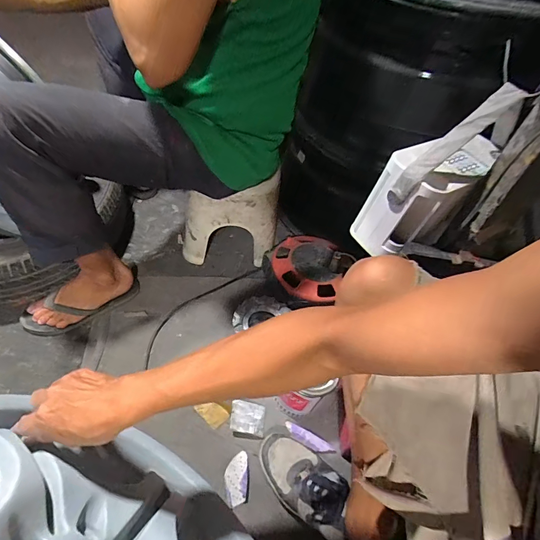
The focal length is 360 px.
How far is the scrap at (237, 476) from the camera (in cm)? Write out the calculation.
Opposite edges: (236, 454), (236, 507)
Actual span ≈ 9.2 cm
Span in the image = 507 − 454 = 53 px
Depth = focal length × actual span / span in the image = 360 × 9.2 / 53 = 62.5 cm
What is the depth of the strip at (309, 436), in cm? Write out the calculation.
Opposite edges: (285, 422), (334, 452)
Actual span ≈ 10.9 cm
Span in the image = √((334 − 285)² + (452 − 422)²) = 57 px
Depth = focal length × actual span / span in the image = 360 × 10.9 / 57 = 68.8 cm
